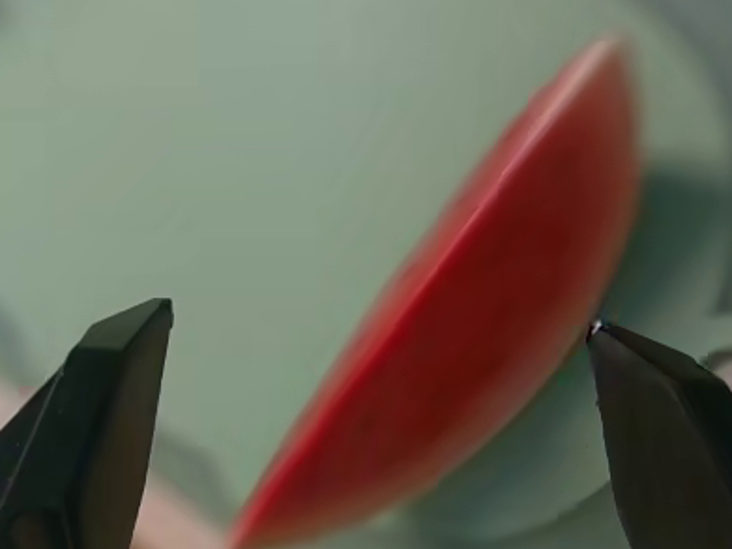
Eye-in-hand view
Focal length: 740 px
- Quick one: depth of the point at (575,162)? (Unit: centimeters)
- About 14.2 cm.
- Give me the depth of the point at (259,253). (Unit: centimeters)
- About 24.5 cm.
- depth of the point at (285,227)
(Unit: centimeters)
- About 24.0 cm.
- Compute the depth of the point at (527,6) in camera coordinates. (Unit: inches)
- About 8.0 in.
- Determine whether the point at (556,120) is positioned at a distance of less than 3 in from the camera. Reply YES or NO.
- NO.
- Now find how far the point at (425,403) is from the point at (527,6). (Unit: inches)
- About 4.4 in.
